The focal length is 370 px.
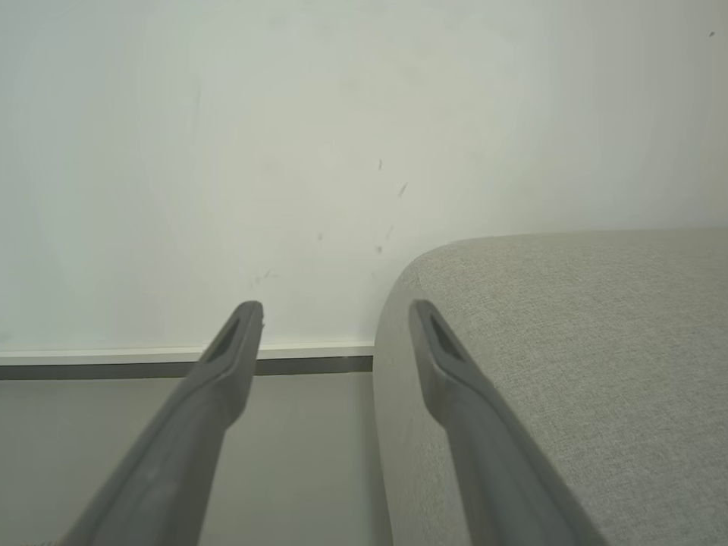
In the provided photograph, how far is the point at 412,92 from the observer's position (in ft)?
1.532

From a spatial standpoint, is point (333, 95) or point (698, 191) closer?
point (333, 95)

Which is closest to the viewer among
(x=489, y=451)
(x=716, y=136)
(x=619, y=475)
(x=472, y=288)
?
(x=489, y=451)

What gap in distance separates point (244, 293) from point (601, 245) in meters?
0.479

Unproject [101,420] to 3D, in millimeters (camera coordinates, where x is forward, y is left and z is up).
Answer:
(573, 439, -246)

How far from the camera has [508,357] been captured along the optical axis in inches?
9.85

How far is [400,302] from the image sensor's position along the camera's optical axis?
0.387 m

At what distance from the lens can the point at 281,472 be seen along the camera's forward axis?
20.01 inches

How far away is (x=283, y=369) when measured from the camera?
0.656 metres

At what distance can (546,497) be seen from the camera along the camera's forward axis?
54mm

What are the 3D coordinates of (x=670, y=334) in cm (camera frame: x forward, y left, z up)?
(24.2, -20.3, -4.0)

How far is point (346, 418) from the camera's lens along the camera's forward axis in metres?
0.588

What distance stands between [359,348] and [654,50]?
56.7 cm

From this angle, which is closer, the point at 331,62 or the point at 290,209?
the point at 331,62

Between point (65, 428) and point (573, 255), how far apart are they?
2.515 ft

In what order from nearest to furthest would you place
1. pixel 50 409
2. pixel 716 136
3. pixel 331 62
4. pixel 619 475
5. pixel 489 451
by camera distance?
1. pixel 489 451
2. pixel 619 475
3. pixel 331 62
4. pixel 716 136
5. pixel 50 409

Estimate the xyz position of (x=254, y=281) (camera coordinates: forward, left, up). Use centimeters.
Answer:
(57.5, 17.3, -1.4)

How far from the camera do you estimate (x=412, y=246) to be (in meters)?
0.562

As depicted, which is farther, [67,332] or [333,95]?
[67,332]

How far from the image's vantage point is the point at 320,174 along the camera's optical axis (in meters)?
0.505

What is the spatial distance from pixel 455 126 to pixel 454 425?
1.567 feet

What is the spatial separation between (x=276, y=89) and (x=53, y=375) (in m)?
0.656

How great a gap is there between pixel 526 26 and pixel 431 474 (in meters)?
0.486
